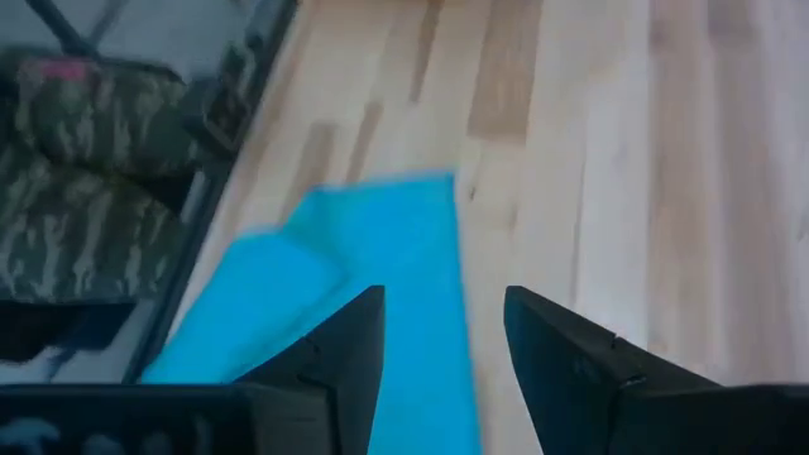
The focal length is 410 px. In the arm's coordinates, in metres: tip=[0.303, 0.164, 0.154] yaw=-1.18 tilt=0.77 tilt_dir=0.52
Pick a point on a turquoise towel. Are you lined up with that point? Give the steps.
Turquoise towel: pixel (369, 234)
Going straight down, the gripper lands at: (455, 360)
Error right in the picture ~ -0.058 m
Error up in the picture ~ 0.088 m
Picture right, in the arm's axes = (cos(yaw), sin(yaw)) = (cos(-1.18), sin(-1.18)) = (0.381, -0.925)
Picture up, in the arm's axes = (-sin(yaw), cos(yaw)) = (0.925, 0.381)
Move = error right * picture right + error up * picture up = -0.058 * (0.381, -0.925) + 0.088 * (0.925, 0.381) = (0.059, 0.087) m
Goal = tip + move = (0.303, 0.164) + (0.059, 0.087) = (0.362, 0.251) m
Length of the move = sqrt(0.059**2 + 0.087**2) = 0.105 m
Lined up (within 0.02 m)? 0.105 >= 0.02, so no
